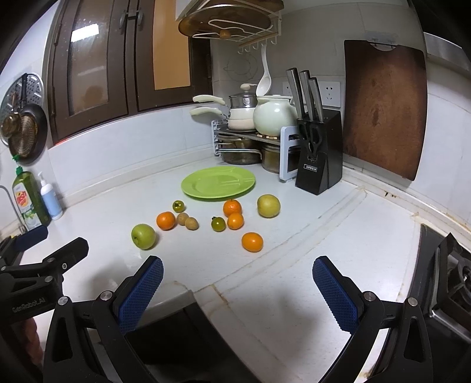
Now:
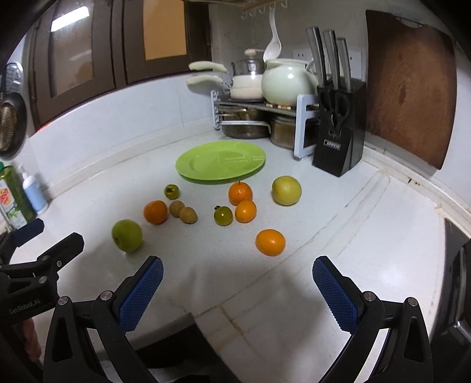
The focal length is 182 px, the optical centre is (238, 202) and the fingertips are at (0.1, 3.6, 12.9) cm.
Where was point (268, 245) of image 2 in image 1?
[249, 243]
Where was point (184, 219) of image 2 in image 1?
[188, 226]
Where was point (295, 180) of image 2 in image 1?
[274, 197]
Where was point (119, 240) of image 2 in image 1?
[137, 239]
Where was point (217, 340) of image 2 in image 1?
[208, 308]
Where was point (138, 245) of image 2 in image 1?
[151, 245]
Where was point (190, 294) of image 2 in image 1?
[190, 278]
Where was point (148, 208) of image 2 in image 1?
[160, 217]
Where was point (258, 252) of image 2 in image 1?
[243, 249]
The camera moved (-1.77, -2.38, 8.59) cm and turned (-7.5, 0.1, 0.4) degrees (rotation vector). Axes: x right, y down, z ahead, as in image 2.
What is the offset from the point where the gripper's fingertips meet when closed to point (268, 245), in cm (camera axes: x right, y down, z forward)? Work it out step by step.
In image 1: (249, 243)
Lens distortion: small
Corrected for the turn = (249, 243) rotated by (7.5, -0.1, -0.4) degrees = (249, 218)
Parallax in y = 218 − 245 = -27 px
Pixels from centre = 218 − 202 = 16 px
Depth = (focal length × move down − pixels from centre × move ahead) ÷ parallax = (182 × (-2.38) − 16 × 8.59) ÷ (-27) = (-433.16 − 137.44) ÷ (-27) = -570.6 ÷ (-27) = 21.1 cm
Right of the camera ≈ 3.6 cm
Down from the camera ≈ 5.1 cm
From the fingertips = (right, down, depth) − fingertips = (3.6, 5.1, 21.1) − (0.1, 3.6, 12.9) = (3.5, 1.5, 8.2) cm
Between the fingers? no
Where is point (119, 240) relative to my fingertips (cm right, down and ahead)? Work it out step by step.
In image 1: (137, 239)
Lens distortion: noticeable, but triangulation still works here
Corrected for the turn = (137, 239) rotated by (7.5, -0.1, -0.4) degrees = (139, 215)
Parallax in y = 215 − 240 = -25 px
Pixels from centre = 215 − 202 = 13 px
Depth = (focal length × move down − pixels from centre × move ahead) ÷ parallax = (182 × (-2.38) − 13 × 8.59) ÷ (-25) = (-433.16 − 111.67) ÷ (-25) = -544.83 ÷ (-25) = 21.8 cm
Right of the camera ≈ -17.1 cm
Down from the camera ≈ 5.5 cm
From the fingertips = (right, down, depth) − fingertips = (-17.1, 5.5, 21.8) − (0.1, 3.6, 12.9) = (-17.2, 1.9, 8.9) cm
Between the fingers? no
